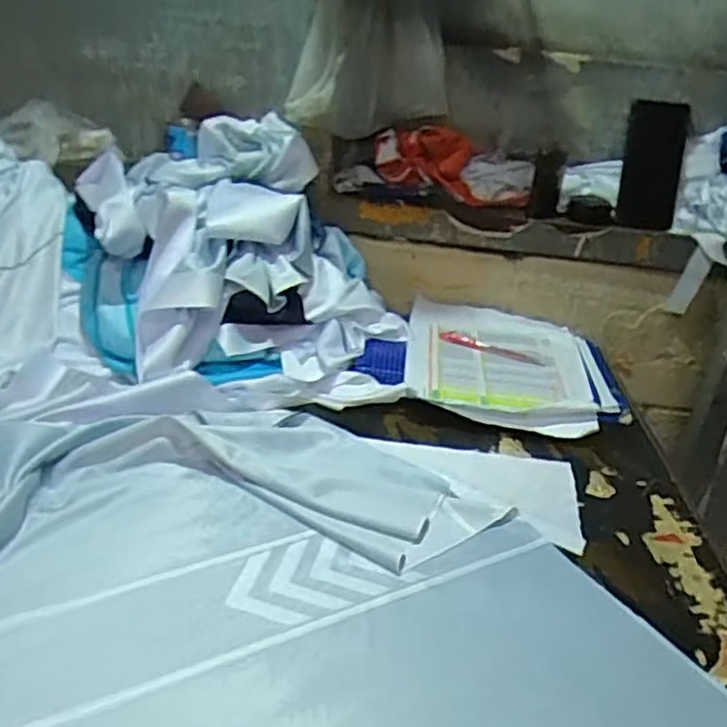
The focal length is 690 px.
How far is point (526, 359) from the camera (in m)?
0.852
